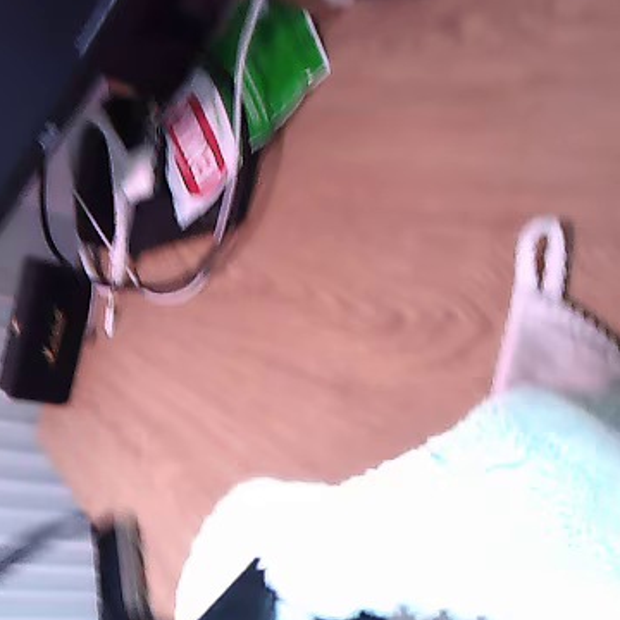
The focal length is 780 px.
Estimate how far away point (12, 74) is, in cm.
55.2
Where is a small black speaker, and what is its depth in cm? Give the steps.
Position in the image: (49, 322)
Edge pixels: (31, 400), (61, 265)
Size in pixels = √((61 − 31)² + (400 − 265)²) = 138 px
Physical size ≈ 15.4 cm
Distance from the camera = focal length × physical size / size in pixels = 780 × 15.4 / 138 = 87.0 cm
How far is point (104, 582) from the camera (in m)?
0.29
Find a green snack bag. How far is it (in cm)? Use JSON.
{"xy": [286, 61], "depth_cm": 55.2}
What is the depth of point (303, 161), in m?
0.53
